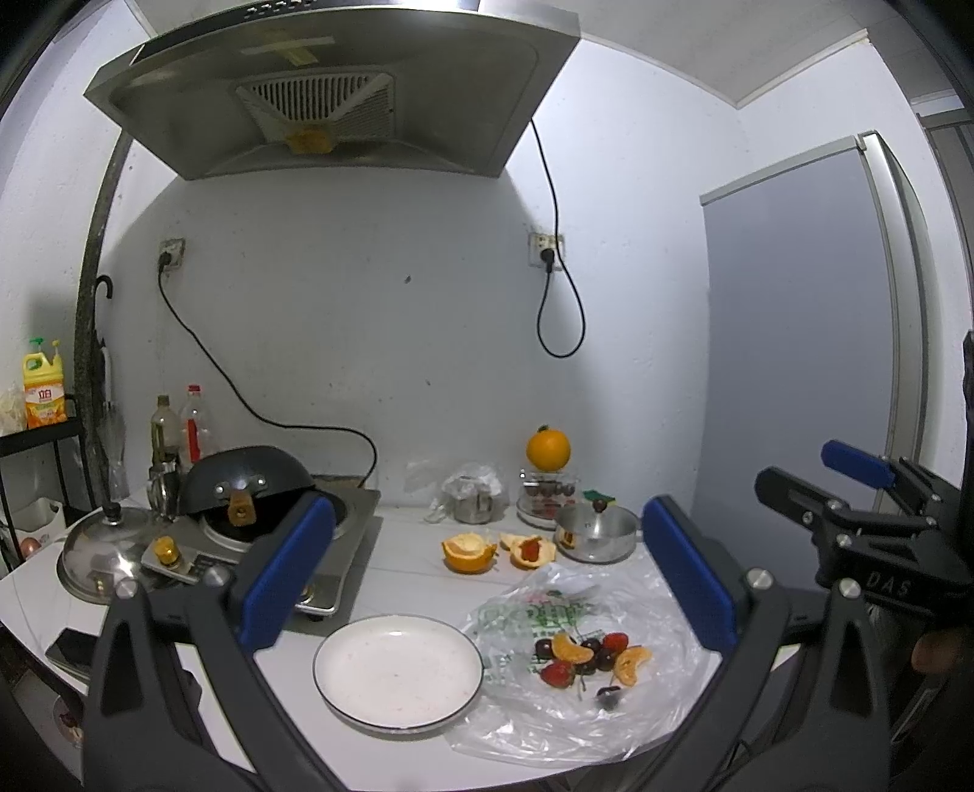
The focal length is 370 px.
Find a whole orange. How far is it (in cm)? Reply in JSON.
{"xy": [549, 449], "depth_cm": 75.3}
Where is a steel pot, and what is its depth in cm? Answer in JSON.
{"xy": [590, 534], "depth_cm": 61.3}
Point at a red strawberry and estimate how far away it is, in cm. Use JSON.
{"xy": [559, 675], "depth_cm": 31.7}
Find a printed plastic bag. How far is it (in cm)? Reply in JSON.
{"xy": [627, 606], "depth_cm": 43.2}
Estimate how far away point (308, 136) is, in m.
0.563
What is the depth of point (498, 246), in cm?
85.2
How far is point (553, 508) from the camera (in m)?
0.771
